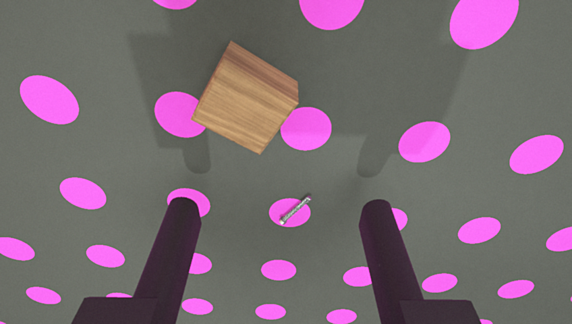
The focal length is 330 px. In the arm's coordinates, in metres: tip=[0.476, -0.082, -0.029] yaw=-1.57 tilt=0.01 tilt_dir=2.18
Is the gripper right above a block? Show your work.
Block: pixel (246, 99)
Spot straight below the gripper: (281, 174)
Error right in the picture: about -0.013 m
Error up in the picture: about 0.055 m
Picture right, in the arm's axes = (cos(yaw), sin(yaw)) = (cos(-1.57), sin(-1.57)) = (0.001, -1.000)
Picture up, in the arm's axes = (-sin(yaw), cos(yaw)) = (1.000, 0.001)
Move = error right * picture right + error up * picture up = -0.013 * (0.001, -1.000) + 0.055 * (1.000, 0.001) = (0.055, 0.013) m
Goal = tip + move = (0.476, -0.082) + (0.055, 0.013) = (0.531, -0.069) m
Length of the move = sqrt(0.055^2 + 0.013^2) = 0.057 m
Lined up (within 0.02 m)? 0.057 >= 0.02, so no
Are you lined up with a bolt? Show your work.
Bolt: pixel (294, 210)
Spot straight below the gripper: (281, 174)
Error right in the picture: about 0.008 m
Error up in the picture: about -0.024 m
Picture right, in the arm's axes = (cos(yaw), sin(yaw)) = (cos(-1.57), sin(-1.57)) = (0.001, -1.000)
Picture up, in the arm's axes = (-sin(yaw), cos(yaw)) = (1.000, 0.001)
Move = error right * picture right + error up * picture up = 0.008 * (0.001, -1.000) + (-0.024) * (1.000, 0.001) = (-0.024, -0.008) m
Goal = tip + move = (0.476, -0.082) + (-0.024, -0.008) = (0.452, -0.090) m
Length of the move = sqrt((-0.024)^2 + (-0.008)^2) = 0.025 m
Lined up (within 0.02 m)? 0.025 >= 0.02, so no
